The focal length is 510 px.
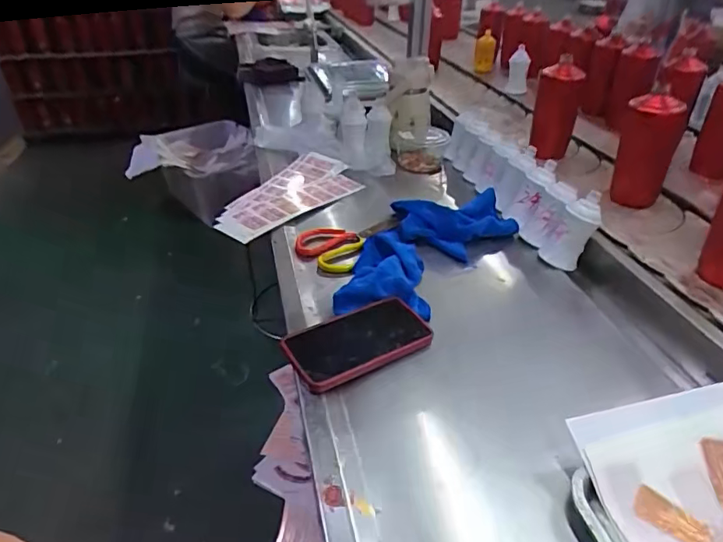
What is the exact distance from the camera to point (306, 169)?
101.1 cm

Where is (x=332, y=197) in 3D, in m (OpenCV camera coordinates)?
(-0.054, -0.136, 0.933)

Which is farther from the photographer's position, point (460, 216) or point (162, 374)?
point (162, 374)

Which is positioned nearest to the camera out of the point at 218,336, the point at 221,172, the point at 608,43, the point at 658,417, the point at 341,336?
the point at 658,417

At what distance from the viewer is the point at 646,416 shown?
478mm

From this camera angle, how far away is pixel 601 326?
2.192 ft

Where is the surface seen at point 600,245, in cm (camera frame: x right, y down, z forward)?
(36.1, -3.8, 75.8)

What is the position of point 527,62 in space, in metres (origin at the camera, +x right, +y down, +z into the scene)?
(0.514, -0.648, 1.560)

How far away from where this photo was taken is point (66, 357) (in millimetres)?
1705

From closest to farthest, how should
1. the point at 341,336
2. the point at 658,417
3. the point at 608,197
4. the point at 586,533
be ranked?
the point at 586,533 < the point at 658,417 < the point at 341,336 < the point at 608,197

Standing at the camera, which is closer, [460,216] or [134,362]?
[460,216]

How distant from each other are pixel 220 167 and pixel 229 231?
1.38 meters

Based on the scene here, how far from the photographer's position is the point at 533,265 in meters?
0.83

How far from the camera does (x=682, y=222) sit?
0.86 metres

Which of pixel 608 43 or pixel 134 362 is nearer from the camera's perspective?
pixel 608 43

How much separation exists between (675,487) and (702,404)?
9.4 cm

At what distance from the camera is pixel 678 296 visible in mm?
673

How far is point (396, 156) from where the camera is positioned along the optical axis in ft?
3.68

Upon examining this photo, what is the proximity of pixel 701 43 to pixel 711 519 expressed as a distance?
1.59 m

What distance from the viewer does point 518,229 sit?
855 mm

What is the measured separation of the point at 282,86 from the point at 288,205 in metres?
0.72

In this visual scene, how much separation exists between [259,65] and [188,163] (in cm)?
73.0

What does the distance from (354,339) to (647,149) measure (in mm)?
637
